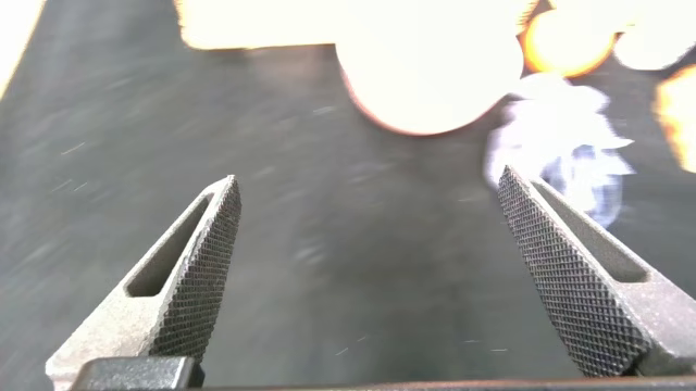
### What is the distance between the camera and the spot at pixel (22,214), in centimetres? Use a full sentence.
The spot at pixel (22,214) sits 26.1 centimetres from the camera.

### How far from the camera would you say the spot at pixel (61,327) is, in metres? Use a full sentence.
In camera coordinates, the spot at pixel (61,327) has a depth of 0.229 metres.

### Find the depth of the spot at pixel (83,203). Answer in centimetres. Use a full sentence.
The depth of the spot at pixel (83,203) is 26.8 centimetres.

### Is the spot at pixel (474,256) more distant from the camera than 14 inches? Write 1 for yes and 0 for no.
0

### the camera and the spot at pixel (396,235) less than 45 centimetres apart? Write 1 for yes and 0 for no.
1

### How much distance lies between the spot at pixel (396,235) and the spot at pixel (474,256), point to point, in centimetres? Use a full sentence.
The distance from the spot at pixel (396,235) to the spot at pixel (474,256) is 6.4 centimetres.

